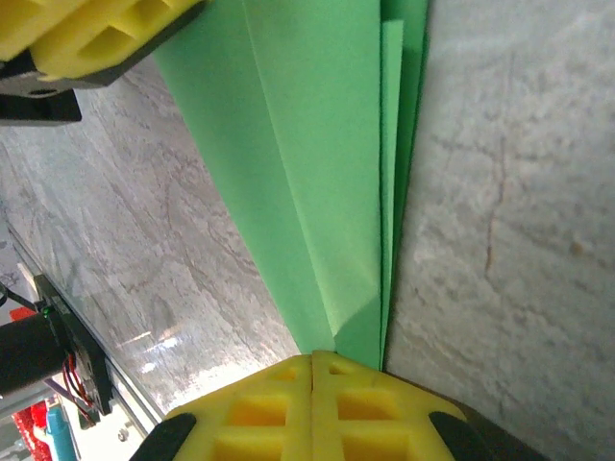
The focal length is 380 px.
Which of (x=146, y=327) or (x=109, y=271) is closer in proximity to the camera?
(x=146, y=327)

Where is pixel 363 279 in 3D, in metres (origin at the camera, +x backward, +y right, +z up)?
(-0.071, 0.010, -0.009)

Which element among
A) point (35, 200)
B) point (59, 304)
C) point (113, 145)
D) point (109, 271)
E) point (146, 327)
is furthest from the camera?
point (59, 304)

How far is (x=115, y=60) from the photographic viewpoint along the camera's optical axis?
0.277 ft

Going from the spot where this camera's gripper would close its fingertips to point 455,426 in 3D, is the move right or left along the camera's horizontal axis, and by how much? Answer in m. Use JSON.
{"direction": "right", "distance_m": 0.022}

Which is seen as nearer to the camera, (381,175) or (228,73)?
(381,175)

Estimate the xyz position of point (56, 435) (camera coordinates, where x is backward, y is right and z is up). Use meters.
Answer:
(-0.647, -0.440, -0.357)

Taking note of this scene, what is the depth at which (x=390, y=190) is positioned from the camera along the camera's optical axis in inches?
2.46

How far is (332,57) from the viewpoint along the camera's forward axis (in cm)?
6.1

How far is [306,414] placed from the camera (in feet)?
0.21

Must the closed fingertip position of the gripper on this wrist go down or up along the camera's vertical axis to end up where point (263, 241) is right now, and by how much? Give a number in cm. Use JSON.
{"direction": "up", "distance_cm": 3.3}

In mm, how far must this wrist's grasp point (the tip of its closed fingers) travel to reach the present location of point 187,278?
69

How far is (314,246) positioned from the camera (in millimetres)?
78

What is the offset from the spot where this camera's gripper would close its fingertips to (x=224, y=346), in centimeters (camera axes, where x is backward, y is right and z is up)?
(-4.1, -3.1, -0.6)

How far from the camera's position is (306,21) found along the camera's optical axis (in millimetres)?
63

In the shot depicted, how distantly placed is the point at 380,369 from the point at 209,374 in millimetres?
94

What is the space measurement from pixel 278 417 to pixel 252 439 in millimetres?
14

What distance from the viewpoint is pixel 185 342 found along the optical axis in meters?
0.16

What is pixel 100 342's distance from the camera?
0.30 m

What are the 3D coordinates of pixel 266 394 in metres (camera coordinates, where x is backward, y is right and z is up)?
(-0.071, -0.008, -0.031)

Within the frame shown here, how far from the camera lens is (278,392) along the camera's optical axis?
2.82 inches

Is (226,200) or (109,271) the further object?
(109,271)

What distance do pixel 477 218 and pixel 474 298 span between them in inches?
0.53

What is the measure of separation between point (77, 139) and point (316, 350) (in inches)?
7.10

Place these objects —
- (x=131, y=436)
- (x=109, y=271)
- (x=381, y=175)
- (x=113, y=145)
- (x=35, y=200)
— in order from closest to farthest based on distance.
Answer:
(x=381, y=175) < (x=113, y=145) < (x=109, y=271) < (x=131, y=436) < (x=35, y=200)

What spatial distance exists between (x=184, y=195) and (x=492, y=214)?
9.8 centimetres

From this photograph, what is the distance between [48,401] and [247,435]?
78.4 cm
